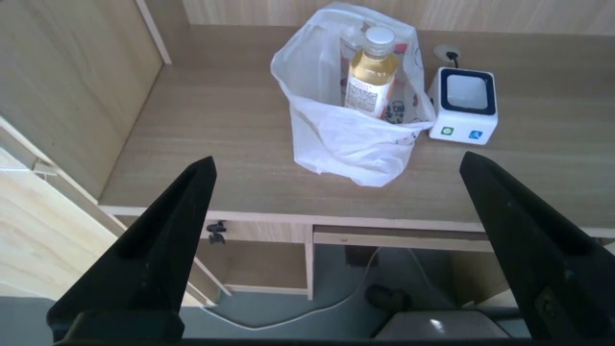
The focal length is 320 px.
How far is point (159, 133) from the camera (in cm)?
53.2
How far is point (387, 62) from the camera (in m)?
0.408
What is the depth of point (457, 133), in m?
0.499
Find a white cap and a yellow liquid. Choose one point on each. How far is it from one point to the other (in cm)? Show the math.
White cap: pixel (379, 34), depth: about 39.2 cm
Yellow liquid: pixel (372, 70), depth: about 41.1 cm
Difference in the image plane: about 3.9 cm
Depth difference = 41.1 - 39.2 = 1.9 cm
Distance = sqrt(difference in the image plane^2 + depth difference^2) = sqrt(3.9^2 + 1.9^2) = 4.3 cm
